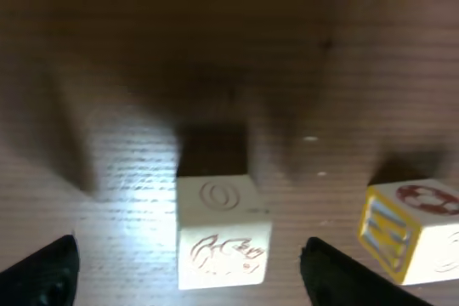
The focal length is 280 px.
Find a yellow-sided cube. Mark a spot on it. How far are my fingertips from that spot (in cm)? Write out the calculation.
Where the fingertips would meet: pixel (187, 251), depth ≈ 9.5 cm
Yellow-sided cube: pixel (414, 229), depth ≈ 9.9 cm
Forward = object depth - fingertip depth = 9.9 - 9.5 = 0.4 cm
Right of the fingertips ≈ 8.2 cm
Down from the fingertips ≈ -0.6 cm
Total distance = √(forward² + right² + down²) = √(0.4² + 8.2² + (-0.6)²) = 8.2 cm
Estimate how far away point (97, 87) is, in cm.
9.7
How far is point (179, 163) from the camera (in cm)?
11.1
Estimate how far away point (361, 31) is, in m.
0.097
